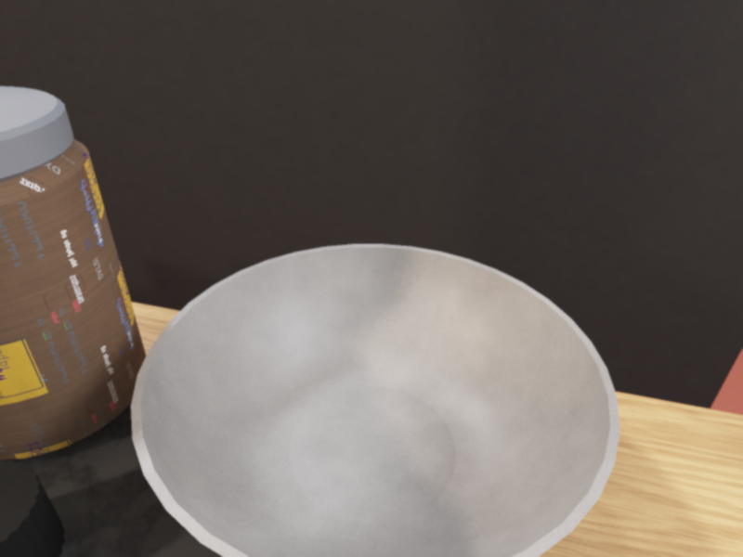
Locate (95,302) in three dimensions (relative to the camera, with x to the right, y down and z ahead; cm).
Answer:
(-10.8, 0.9, 20.7)

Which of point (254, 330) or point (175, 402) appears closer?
point (175, 402)

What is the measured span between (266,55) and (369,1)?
12.5 centimetres

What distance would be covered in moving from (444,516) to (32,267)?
6.74 inches

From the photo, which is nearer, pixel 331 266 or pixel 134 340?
pixel 134 340

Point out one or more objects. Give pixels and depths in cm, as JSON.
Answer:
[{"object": "bowl", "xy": [374, 410], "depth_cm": 24.1}]

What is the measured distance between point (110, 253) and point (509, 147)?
0.431 m

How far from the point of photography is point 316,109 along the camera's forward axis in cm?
57.4

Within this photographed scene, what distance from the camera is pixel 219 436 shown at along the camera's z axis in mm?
209

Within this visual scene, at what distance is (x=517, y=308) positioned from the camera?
0.240m

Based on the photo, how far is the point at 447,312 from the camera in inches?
10.29

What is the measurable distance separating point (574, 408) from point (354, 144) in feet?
1.458

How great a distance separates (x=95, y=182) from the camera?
0.679 ft

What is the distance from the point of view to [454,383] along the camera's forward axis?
0.818ft

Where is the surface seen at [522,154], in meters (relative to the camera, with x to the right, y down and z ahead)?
(0.156, -0.128, 0.545)

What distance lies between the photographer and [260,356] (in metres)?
0.245

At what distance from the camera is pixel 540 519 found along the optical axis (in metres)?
0.167

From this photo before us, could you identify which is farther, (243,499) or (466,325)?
(466,325)
